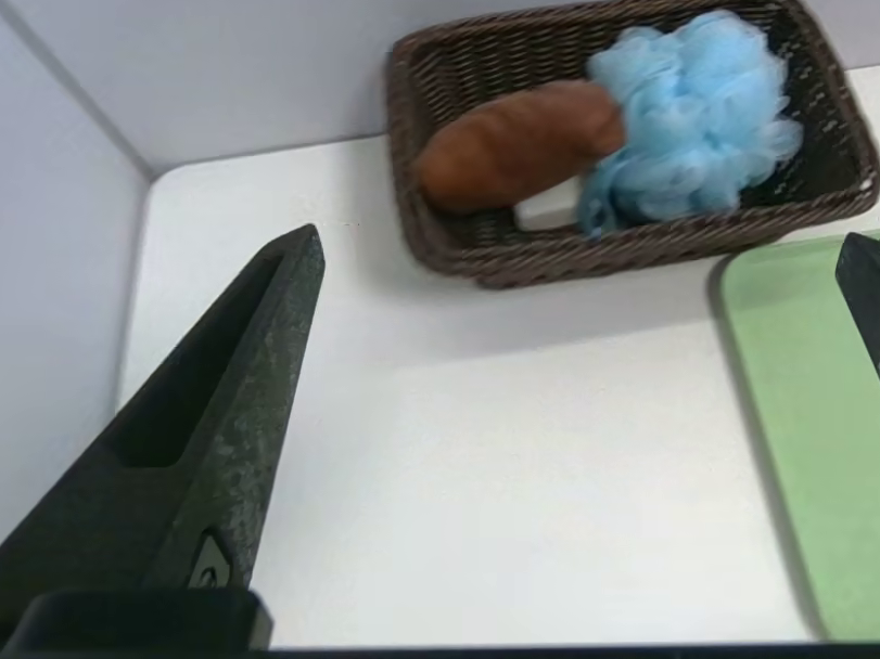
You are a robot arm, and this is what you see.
If this photo were rotated a quarter turn anticlockwise, which part would the light-blue bath pouf end up in, bottom or top?
=> top
If this photo were flipped top-to-bottom, on which side of centre would the light-blue bath pouf be: left or right?
=> right
